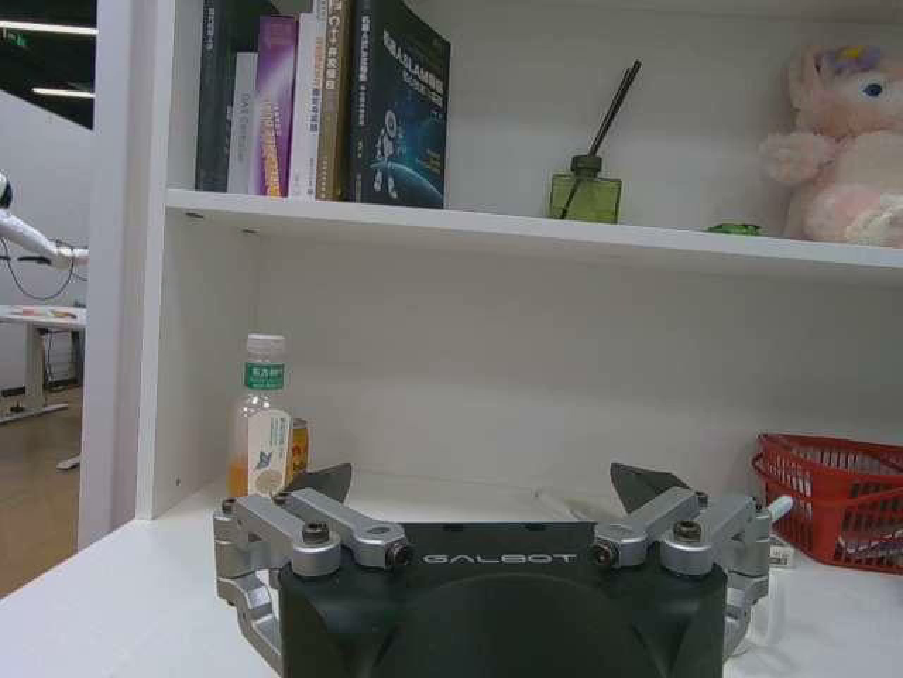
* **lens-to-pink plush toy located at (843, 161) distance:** 24.8 inches
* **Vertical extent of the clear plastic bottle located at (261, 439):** 7.6 inches
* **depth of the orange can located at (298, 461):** 25.9 inches
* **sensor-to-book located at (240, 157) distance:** 24.0 inches
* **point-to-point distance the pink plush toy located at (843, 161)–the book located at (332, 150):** 22.5 inches
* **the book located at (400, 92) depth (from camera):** 25.0 inches
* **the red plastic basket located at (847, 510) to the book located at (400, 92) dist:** 26.6 inches
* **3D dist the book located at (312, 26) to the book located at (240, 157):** 6.2 inches
